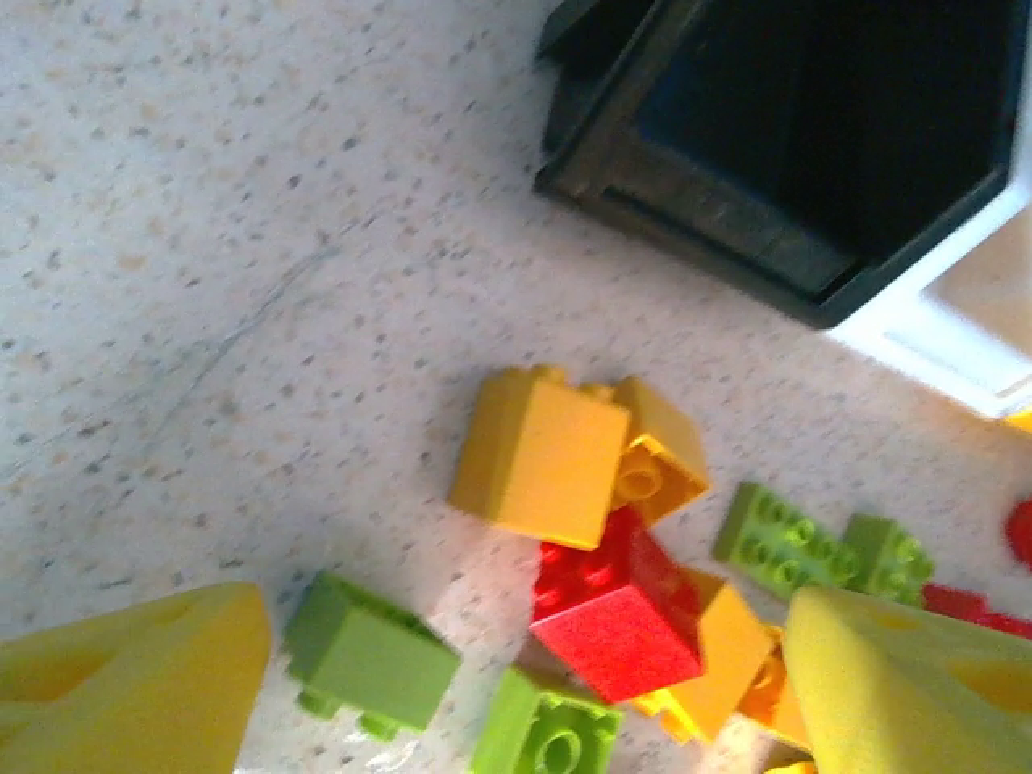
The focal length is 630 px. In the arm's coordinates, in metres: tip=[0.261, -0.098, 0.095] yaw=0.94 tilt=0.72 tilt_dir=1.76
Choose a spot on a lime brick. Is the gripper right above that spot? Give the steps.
Lime brick: at (549, 739)
Going straight down, the gripper lands at: (362, 522)
Gap right in the image ≈ 0.045 m
Gap up in the image ≈ -0.059 m
Image right, in the arm's axes = (cos(yaw), sin(yaw)) = (cos(0.94), sin(0.94)) = (0.590, 0.808)
Image up, in the arm's axes = (-sin(yaw), cos(yaw)) = (-0.808, 0.590)
Move = gap right · image right + gap up · image up = 0.045 · (0.590, 0.808) + (-0.059) · (-0.808, 0.590) = (0.074, 0.002) m
Goal = tip + move = (0.261, -0.098) + (0.074, 0.002) = (0.335, -0.096) m
Length of the move = √(0.074² + 0.002²) = 0.074 m
Lined up (within 0.02 m)? 0.074 ≥ 0.02, so no
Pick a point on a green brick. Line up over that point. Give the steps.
Green brick: at (371, 653)
Going straight down, the gripper lands at: (362, 522)
Gap right in the image ≈ -0.006 m
Gap up in the image ≈ -0.024 m
Image right, in the arm's axes = (cos(yaw), sin(yaw)) = (cos(0.94), sin(0.94)) = (0.590, 0.808)
Image up, in the arm's axes = (-sin(yaw), cos(yaw)) = (-0.808, 0.590)
Move = gap right · image right + gap up · image up = -0.006 · (0.590, 0.808) + (-0.024) · (-0.808, 0.590) = (0.016, -0.019) m
Goal = tip + move = (0.261, -0.098) + (0.016, -0.019) = (0.277, -0.117) m
Length of the move = √(0.016² + (-0.019)²) = 0.025 m
Lined up to begin with (within 0.02 m)? 0.025 ≥ 0.02, so no
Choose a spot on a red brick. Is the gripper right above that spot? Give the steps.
Red brick: at (621, 610)
Going straight down, the gripper lands at: (362, 522)
Gap right in the image ≈ 0.056 m
Gap up in the image ≈ -0.021 m
Image right, in the arm's axes = (cos(yaw), sin(yaw)) = (cos(0.94), sin(0.94)) = (0.590, 0.808)
Image up, in the arm's axes = (-sin(yaw), cos(yaw)) = (-0.808, 0.590)
Move = gap right · image right + gap up · image up = 0.056 · (0.590, 0.808) + (-0.021) · (-0.808, 0.590) = (0.050, 0.033) m
Goal = tip + move = (0.261, -0.098) + (0.050, 0.033) = (0.311, -0.065) m
Length of the move = √(0.050² + 0.033²) = 0.060 m
Lined up (within 0.02 m)? 0.060 ≥ 0.02, so no
